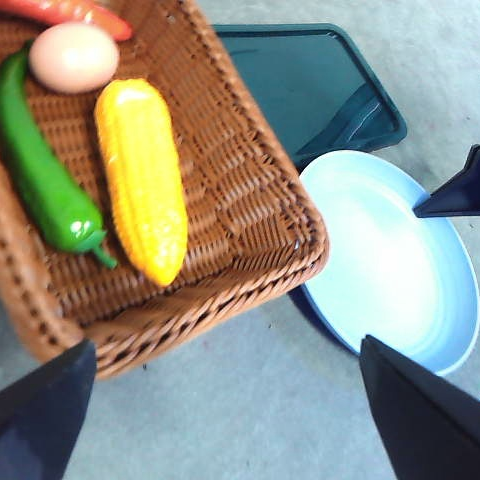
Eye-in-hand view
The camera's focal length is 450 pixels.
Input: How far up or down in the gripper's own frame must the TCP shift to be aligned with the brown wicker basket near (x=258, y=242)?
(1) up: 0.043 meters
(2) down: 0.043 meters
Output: (2)
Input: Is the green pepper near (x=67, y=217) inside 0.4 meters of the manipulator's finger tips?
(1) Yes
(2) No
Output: (1)
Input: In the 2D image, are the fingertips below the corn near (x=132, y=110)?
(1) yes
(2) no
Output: (1)
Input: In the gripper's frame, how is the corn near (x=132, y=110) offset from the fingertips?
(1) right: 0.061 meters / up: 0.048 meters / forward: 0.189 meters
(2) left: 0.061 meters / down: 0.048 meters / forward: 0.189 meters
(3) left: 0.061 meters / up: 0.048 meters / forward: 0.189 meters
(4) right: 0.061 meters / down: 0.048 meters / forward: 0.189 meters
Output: (3)
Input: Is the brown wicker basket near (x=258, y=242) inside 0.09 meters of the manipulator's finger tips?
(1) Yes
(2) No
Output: (2)
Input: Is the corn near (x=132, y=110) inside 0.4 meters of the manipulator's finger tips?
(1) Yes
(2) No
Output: (1)
